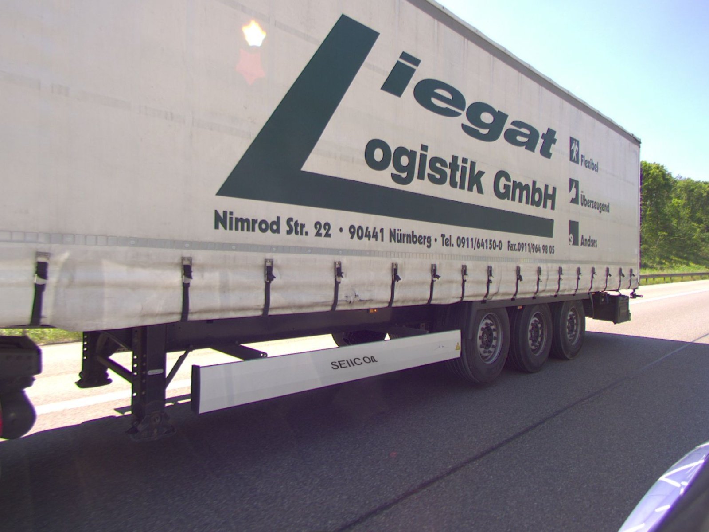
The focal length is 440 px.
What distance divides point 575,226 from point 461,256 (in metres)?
3.19

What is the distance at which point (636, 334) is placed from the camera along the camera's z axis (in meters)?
9.70

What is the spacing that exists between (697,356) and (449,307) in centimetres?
498

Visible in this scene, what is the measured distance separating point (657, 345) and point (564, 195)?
3.92 meters

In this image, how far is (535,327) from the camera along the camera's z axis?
6.31m

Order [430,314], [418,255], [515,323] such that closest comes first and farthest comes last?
[418,255] < [430,314] < [515,323]

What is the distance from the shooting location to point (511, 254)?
5.50m

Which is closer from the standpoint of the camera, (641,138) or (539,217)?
(539,217)

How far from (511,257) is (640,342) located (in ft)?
16.2

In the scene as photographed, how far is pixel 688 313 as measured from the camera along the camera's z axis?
46.0ft

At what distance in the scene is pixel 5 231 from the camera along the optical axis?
191 cm

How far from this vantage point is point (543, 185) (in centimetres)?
625

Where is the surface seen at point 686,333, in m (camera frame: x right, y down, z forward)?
(7.04, 1.38, 9.97)

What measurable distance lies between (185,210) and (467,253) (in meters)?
3.08

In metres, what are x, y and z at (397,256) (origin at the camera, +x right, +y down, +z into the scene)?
(0.39, -0.09, 4.09)

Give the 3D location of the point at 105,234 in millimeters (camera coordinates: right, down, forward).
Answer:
(-1316, -160, 2226)

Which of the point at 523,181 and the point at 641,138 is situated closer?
the point at 523,181

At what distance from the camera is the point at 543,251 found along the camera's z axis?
6.16 meters

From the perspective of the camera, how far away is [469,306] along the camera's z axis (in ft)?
16.9

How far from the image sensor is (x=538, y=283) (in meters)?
6.09

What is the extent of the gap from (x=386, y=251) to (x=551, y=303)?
4338 mm

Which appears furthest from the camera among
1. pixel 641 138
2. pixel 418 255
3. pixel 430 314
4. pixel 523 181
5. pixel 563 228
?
pixel 641 138
